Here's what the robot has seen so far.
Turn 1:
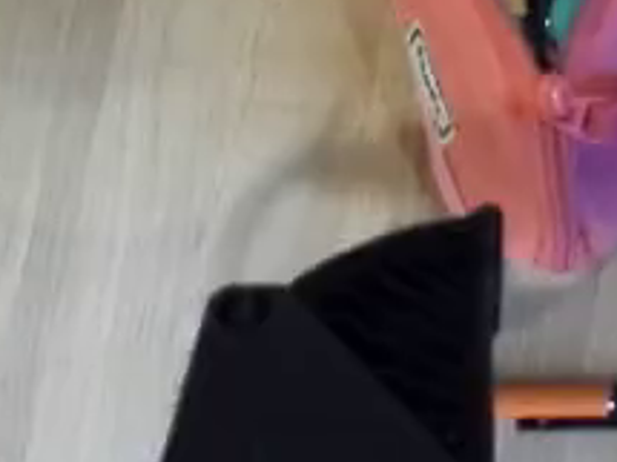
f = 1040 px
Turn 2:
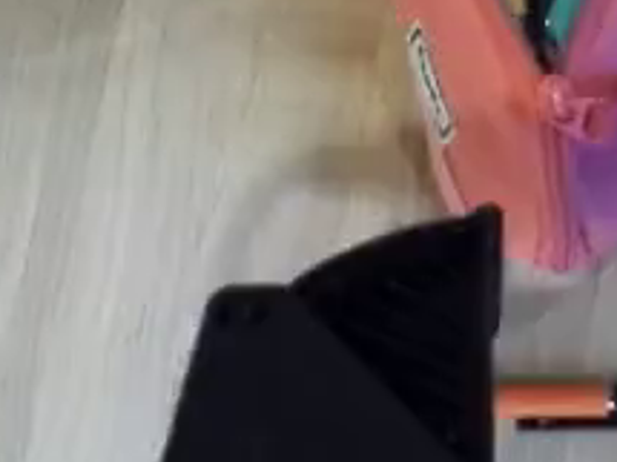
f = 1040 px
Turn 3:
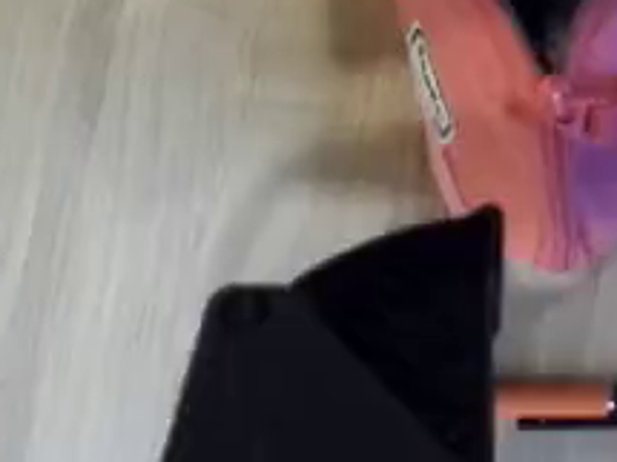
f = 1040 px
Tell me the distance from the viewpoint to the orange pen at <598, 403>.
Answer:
336 mm
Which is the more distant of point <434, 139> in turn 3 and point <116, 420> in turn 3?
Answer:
Point <116, 420> in turn 3
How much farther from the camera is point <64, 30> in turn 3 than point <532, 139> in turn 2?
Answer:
124 mm
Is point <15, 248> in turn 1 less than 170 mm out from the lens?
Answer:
No
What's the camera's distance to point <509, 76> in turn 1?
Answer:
262 mm
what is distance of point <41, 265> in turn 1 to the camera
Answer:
390 mm
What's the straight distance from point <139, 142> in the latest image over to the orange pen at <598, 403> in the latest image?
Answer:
183 mm
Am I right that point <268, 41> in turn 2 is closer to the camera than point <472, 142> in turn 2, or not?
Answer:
No
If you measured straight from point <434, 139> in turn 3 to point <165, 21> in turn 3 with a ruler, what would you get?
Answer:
114 mm
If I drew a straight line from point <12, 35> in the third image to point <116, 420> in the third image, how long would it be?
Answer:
141 mm
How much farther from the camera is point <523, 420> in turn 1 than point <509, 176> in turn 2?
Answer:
53 mm
